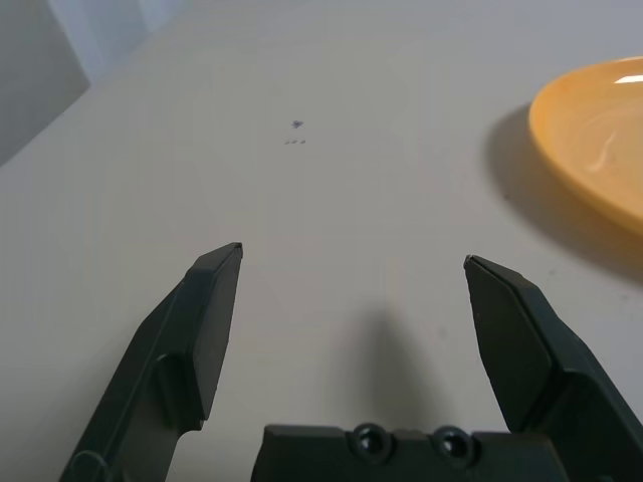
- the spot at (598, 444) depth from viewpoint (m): 0.072
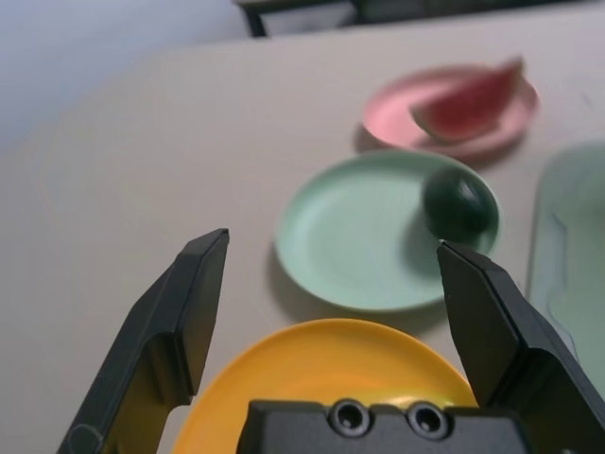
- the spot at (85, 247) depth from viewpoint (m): 0.430
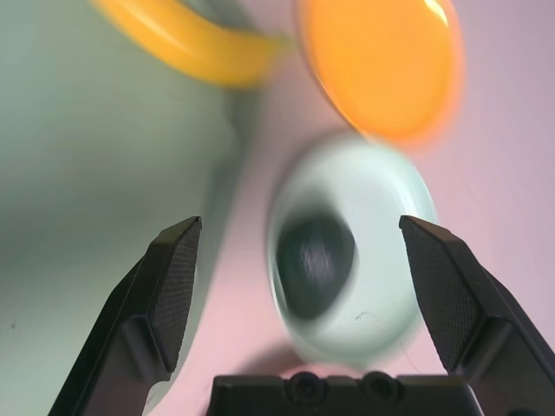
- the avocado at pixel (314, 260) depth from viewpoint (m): 0.272
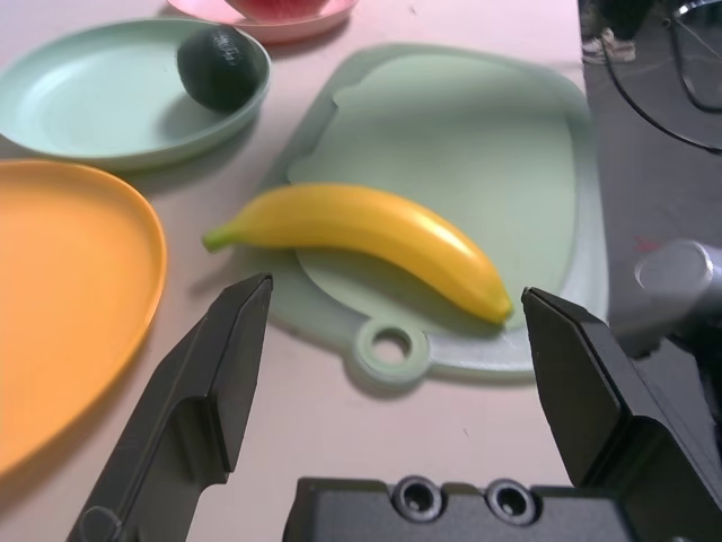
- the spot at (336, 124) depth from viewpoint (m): 0.322
